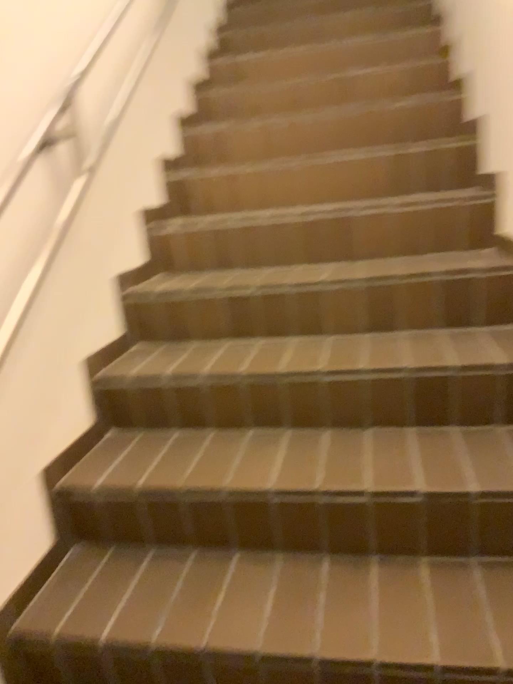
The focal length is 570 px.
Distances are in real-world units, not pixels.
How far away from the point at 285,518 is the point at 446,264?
2.92ft

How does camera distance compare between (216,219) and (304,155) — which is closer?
(216,219)

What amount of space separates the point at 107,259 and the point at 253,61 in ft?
5.56

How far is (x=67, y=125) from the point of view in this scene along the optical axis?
1508 millimetres

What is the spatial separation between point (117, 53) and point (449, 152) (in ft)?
3.85

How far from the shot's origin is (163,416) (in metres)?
1.61

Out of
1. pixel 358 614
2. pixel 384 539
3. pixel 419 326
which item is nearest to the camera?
pixel 358 614

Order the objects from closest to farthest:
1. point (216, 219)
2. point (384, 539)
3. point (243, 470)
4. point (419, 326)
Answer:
point (384, 539) < point (243, 470) < point (419, 326) < point (216, 219)

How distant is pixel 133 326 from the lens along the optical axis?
1.82 m

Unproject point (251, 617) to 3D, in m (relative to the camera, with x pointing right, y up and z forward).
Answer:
(-0.01, -0.56, 1.14)

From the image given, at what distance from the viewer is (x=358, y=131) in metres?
2.24

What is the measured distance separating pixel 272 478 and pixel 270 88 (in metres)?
2.01

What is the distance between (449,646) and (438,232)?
1.24m

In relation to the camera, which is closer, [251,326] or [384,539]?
[384,539]

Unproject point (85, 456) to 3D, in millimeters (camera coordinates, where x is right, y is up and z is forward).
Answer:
(-442, -318, 1495)

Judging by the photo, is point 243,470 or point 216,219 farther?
point 216,219

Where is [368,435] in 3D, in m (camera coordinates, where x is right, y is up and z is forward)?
(0.29, -0.25, 1.45)

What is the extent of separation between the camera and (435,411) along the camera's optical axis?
1.45m

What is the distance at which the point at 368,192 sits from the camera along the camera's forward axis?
2.06 m

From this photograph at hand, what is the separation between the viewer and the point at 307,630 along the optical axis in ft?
3.57

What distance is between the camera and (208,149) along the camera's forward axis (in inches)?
99.0

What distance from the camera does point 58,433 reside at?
4.60ft

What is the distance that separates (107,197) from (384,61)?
1.61 meters
